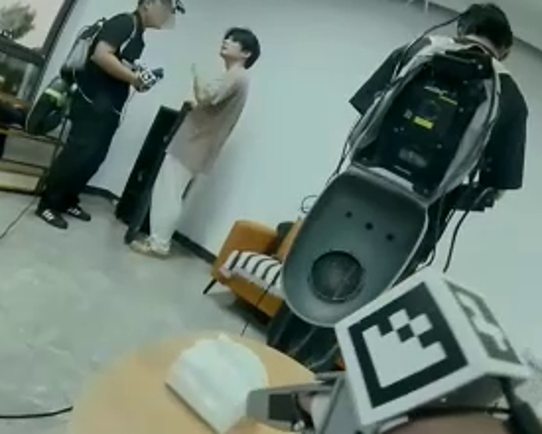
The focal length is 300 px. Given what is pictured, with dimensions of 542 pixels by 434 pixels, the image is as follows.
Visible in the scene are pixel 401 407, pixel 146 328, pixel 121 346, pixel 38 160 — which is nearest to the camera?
pixel 401 407

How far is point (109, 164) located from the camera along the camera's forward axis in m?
2.94

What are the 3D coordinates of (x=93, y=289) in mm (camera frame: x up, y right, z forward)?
(-301, -799, 1166)

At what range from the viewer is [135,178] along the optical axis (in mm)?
2362

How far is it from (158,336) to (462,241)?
6.268 feet

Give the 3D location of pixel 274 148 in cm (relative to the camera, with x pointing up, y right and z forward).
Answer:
(52.5, 3.6, 237.0)

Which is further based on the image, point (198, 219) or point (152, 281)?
point (198, 219)

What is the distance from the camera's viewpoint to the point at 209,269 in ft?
7.50

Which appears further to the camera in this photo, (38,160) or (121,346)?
(38,160)

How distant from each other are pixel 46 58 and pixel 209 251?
7.302ft

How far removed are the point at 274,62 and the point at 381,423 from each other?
2714 mm

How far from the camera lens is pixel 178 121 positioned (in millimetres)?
1916

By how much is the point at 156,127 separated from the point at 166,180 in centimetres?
75.4

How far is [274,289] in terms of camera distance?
153.0 cm

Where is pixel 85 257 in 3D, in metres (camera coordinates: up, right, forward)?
(-0.183, -0.994, 1.408)

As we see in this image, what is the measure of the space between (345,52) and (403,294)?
2.54m

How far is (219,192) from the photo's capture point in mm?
2489

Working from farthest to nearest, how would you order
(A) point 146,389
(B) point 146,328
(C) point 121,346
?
(B) point 146,328 → (C) point 121,346 → (A) point 146,389

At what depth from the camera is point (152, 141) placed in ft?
7.68

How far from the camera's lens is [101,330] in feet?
3.04

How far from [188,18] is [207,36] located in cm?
40.0

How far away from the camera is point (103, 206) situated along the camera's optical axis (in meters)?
2.50

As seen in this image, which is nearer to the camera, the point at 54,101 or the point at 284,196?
the point at 54,101
